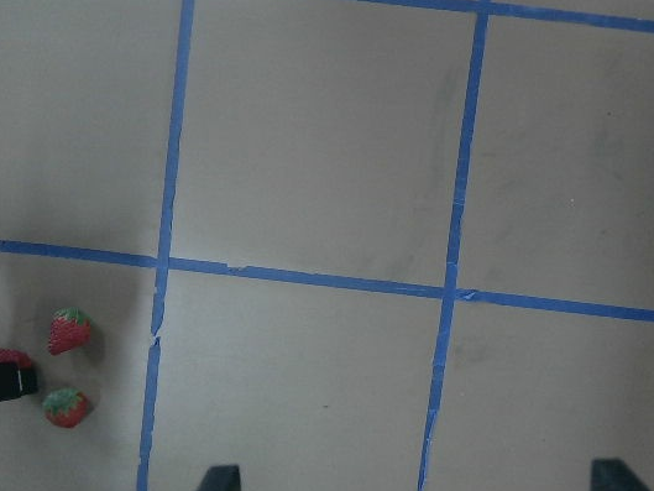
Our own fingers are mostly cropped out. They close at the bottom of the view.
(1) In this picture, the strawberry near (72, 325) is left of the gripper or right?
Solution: The answer is left.
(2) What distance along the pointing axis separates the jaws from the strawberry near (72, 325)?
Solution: 29.8 cm along the approach axis.
